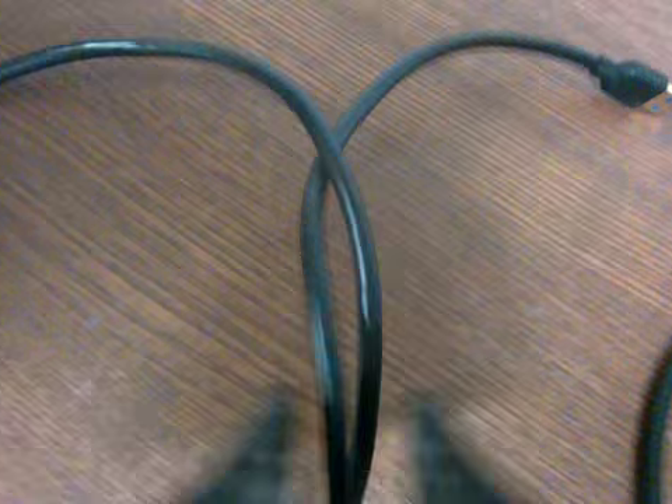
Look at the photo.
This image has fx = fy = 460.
depth offset the surface at <555, 238> relative to the surface at <7, 422>:
34 mm
the surface at <436, 210> distance from the surface at <461, 438>:
76 mm
closest between the surface at <433, 111> and the surface at <461, 438>:
The surface at <461, 438>
the surface at <119, 175> depth:
155 mm
the surface at <336, 213> distance from lens:
158 mm
